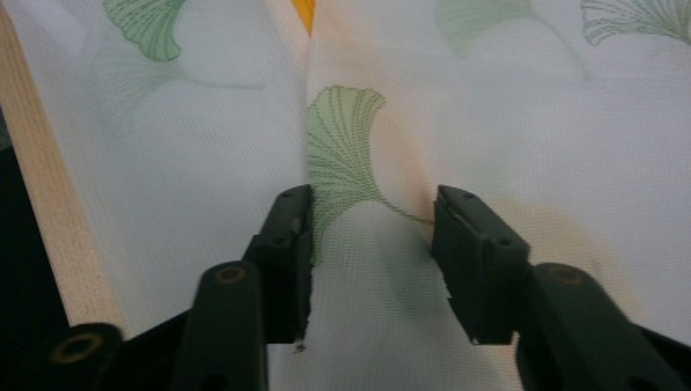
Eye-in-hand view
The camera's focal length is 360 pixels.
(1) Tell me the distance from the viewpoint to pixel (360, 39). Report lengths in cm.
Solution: Around 12.6 centimetres.
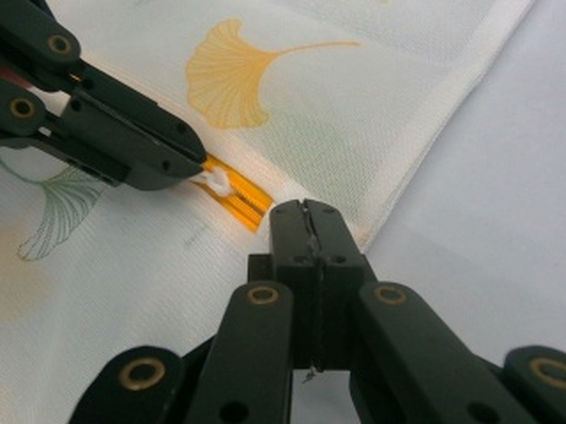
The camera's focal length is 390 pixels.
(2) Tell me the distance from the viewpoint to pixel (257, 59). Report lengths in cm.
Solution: Around 14.0 centimetres.
